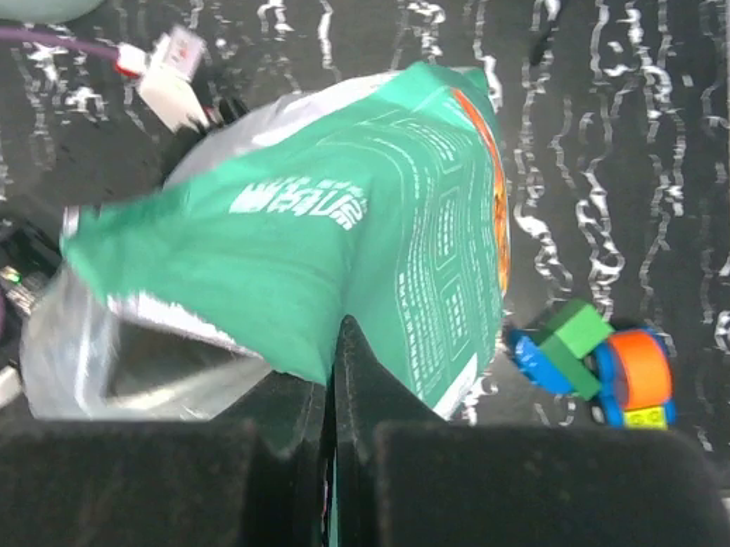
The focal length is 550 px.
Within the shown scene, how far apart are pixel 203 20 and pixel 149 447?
52.0cm

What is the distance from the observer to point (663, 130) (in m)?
0.490

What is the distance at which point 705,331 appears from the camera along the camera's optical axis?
51.3 centimetres

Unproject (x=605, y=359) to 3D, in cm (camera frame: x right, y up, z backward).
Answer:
(20.6, -7.3, -48.5)

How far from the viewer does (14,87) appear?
0.482 meters

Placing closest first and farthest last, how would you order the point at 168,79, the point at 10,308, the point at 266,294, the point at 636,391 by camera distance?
the point at 266,294, the point at 10,308, the point at 168,79, the point at 636,391

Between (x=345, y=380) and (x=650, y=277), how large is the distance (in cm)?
48.5

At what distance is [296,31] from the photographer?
478mm

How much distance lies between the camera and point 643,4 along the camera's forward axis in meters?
0.477

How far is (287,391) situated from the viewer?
92 mm

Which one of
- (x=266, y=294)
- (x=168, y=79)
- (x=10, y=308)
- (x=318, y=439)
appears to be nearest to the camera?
(x=318, y=439)

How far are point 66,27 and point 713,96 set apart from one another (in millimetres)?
579

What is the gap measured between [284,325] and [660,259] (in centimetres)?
48.7

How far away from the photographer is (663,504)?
0.102ft

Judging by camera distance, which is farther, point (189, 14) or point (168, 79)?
point (189, 14)

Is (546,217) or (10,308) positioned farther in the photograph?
(546,217)

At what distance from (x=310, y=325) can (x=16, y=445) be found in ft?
0.251

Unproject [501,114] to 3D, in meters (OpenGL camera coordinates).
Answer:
(0.120, 0.140, -0.488)

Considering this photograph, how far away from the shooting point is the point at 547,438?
0.033 metres

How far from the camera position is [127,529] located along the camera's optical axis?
0.029 metres

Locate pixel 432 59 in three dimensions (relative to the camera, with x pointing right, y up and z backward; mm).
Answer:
(59, 188, -482)

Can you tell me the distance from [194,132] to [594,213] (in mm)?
349

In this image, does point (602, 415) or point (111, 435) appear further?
point (602, 415)
